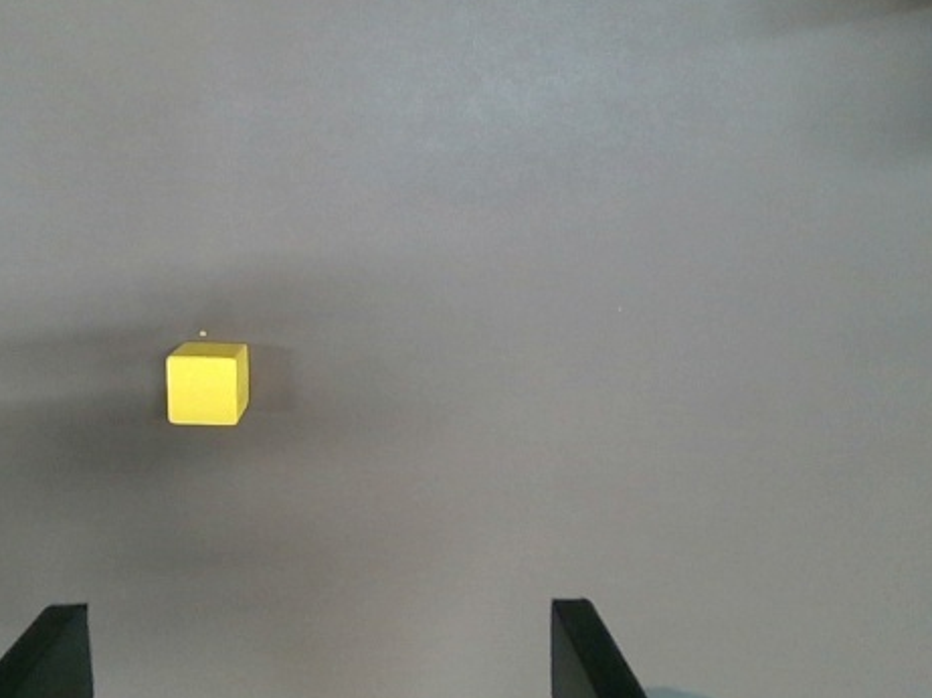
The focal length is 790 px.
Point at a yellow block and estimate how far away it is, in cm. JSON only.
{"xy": [209, 373], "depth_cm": 53.8}
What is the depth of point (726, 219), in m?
0.560
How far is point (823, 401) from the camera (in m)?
0.585
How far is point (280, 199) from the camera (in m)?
0.567
